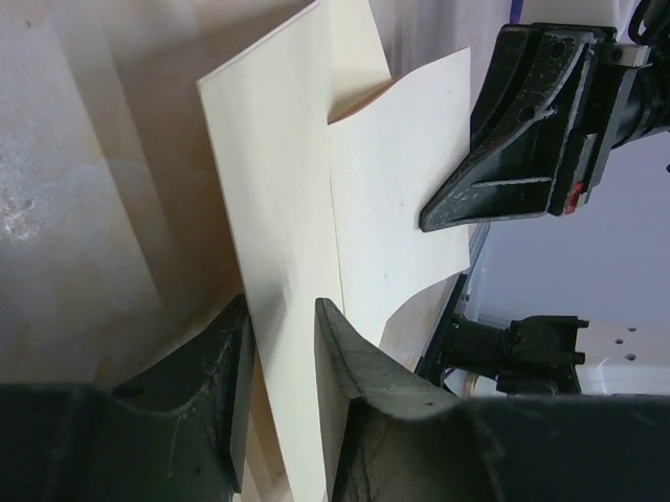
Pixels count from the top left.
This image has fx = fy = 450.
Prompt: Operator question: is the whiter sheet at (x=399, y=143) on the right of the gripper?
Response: Yep

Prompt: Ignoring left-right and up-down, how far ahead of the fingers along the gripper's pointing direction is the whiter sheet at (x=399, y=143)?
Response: Something like 107 mm.

